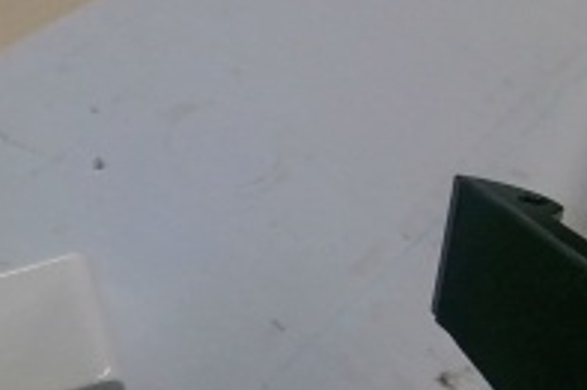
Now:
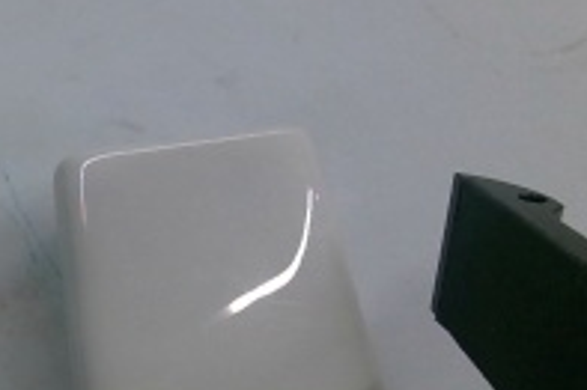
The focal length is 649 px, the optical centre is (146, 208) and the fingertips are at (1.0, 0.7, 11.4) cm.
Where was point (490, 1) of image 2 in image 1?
[213, 159]
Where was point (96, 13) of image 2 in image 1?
out of view
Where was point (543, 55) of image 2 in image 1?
[243, 186]
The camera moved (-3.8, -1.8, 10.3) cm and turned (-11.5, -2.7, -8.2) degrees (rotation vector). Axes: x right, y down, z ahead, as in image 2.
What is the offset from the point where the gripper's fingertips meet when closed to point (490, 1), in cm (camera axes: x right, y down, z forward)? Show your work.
Same point in image 1: (213, 159)
Lens distortion: small
Corrected for the turn = (213, 159) rotated by (11.5, 2.7, 8.2) degrees = (263, 37)
Shift in x = 263 - 490 = -227 px
Pixels from centre = 263 - 146 = 117 px
Depth = (focal length × move right - pixels from centre × move ahead) / shift = (649 × (-3.8) - 117 × 10.3) / (-227) = (-2466.2 - 1205.1) / (-227) = -3671.3 / (-227) = 16.2 cm
Right of the camera = (x - centre x) × depth / focal length = (490 - 146) × 16.2 / 649 = 8.6 cm
Down from the camera = (y - centre y) × depth / focal length = (1 - 208) × 16.2 / 649 = -5.2 cm
Offset = (right, down, depth) - fingertips = (8.6, -5.2, 16.2) - (1.0, 0.7, 11.4) = (7.6, -5.9, 4.8) cm
Is that point where the fingertips would close? no
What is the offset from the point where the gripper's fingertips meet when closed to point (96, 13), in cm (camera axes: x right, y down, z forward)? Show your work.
Same point in image 1: out of view, so can't triangulate
Estimated depth ≈ 15.8 cm
Right of the camera = (x - centre x) × depth / focal length = (96 - 146) × 15.8 / 649 = -1.2 cm
Down from the camera = (y - centre y) × depth / focal length = (13 - 208) × 15.8 / 649 = -4.7 cm
Offset = (right, down, depth) - fingertips = (-1.2, -4.7, 15.8) - (1.0, 0.7, 11.4) = (-2.2, -5.4, 4.4) cm
Is that point where the fingertips would close? no
